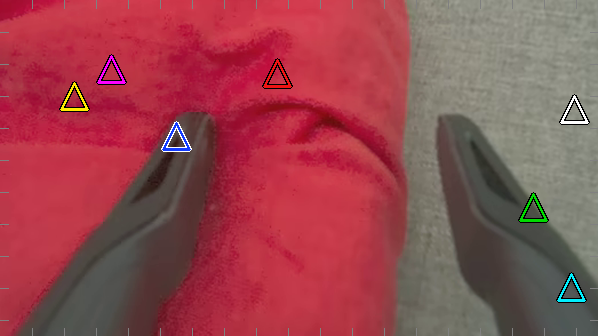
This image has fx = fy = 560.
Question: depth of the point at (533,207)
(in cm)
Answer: 8.3

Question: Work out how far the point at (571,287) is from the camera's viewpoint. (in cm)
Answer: 7.2

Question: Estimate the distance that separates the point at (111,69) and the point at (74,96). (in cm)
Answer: 0.9

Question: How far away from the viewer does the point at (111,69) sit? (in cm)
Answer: 10.7

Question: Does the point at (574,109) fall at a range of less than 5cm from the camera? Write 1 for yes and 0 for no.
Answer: 0

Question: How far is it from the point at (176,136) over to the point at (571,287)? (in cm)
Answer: 6.3

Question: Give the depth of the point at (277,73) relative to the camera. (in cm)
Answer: 10.1

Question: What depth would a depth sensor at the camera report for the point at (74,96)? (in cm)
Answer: 10.9

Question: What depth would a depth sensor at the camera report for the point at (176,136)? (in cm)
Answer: 9.7

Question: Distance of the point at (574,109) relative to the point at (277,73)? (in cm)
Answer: 7.5

